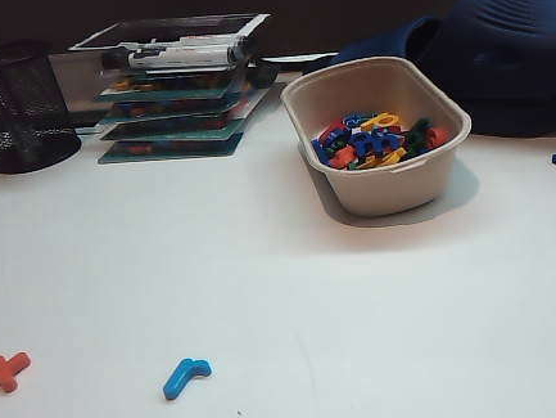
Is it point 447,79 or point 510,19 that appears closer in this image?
point 510,19

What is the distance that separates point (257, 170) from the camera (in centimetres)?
50.2

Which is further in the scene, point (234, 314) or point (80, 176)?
point (80, 176)

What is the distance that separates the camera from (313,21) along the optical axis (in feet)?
2.224

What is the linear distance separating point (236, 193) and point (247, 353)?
183 mm

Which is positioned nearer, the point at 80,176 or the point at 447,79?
the point at 447,79

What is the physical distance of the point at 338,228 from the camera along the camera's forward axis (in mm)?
402

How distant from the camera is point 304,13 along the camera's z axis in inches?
26.57

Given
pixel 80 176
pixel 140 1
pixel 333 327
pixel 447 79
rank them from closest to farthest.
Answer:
pixel 333 327 → pixel 447 79 → pixel 80 176 → pixel 140 1

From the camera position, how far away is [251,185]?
480mm

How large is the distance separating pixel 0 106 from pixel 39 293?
0.237 meters

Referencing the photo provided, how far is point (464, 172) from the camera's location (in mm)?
440

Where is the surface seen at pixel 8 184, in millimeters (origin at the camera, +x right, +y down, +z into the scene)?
(-241, -21, 557)

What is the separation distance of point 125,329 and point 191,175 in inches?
7.59

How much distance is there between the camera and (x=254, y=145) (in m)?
0.546

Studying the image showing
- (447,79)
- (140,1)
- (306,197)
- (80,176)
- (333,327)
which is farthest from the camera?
(140,1)

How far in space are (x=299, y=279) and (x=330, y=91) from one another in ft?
0.728

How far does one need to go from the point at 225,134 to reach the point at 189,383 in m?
0.291

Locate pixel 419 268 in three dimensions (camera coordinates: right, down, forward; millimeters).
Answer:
(86, 36, 348)

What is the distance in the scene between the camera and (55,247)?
44.4 cm

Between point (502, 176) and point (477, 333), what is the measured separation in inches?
6.77

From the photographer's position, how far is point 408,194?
15.15 inches

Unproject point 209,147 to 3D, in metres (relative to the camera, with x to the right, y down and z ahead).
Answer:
(-0.063, -0.057, 0.557)
